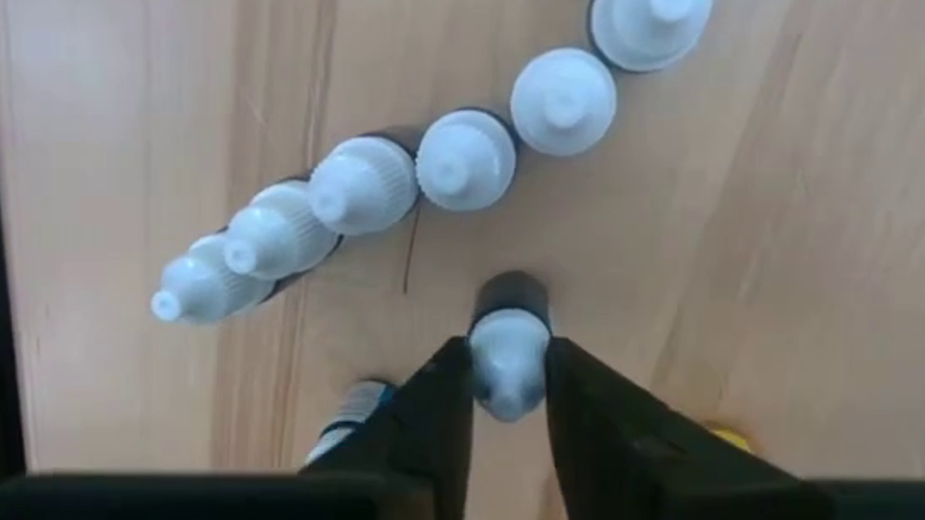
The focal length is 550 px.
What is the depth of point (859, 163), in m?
0.117
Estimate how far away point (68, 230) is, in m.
0.152
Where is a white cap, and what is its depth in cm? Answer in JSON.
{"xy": [564, 104], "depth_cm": 8.3}
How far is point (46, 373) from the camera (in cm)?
17.1
